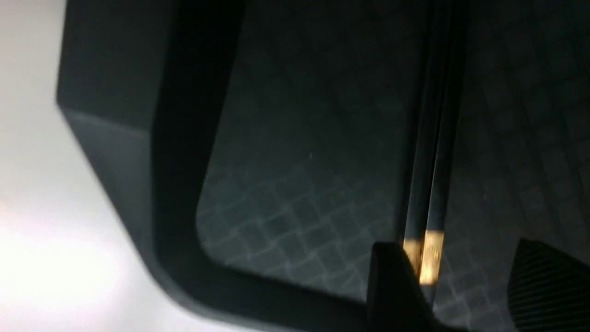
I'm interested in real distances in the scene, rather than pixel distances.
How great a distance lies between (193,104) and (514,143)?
0.107 meters

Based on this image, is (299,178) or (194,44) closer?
(194,44)

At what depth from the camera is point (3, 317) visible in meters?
0.173

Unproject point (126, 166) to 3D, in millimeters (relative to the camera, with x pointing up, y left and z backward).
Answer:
(1, 49, -120)

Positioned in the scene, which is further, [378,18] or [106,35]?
[378,18]

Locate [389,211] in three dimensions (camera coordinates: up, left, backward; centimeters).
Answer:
(-1.5, -3.4, -15.2)

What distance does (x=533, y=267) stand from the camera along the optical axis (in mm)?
105

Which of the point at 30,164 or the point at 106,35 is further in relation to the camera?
the point at 30,164

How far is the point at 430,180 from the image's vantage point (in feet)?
0.483

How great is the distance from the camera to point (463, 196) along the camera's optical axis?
5.89 inches

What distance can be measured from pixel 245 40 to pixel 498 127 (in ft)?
0.290

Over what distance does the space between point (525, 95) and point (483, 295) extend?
0.078 meters

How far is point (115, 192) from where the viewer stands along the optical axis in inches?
5.00

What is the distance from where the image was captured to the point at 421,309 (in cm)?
8.5

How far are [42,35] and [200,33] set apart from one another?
0.193ft

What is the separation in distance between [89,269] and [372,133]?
0.398 ft

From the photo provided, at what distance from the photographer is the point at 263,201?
0.151 meters

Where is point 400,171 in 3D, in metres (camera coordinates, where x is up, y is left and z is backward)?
(0.000, -0.037, -0.147)

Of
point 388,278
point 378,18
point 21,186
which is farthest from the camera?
point 21,186

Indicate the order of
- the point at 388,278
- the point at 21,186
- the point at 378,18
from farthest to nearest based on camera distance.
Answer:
1. the point at 21,186
2. the point at 378,18
3. the point at 388,278

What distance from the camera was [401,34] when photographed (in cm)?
13.1

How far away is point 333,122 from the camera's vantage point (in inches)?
5.56
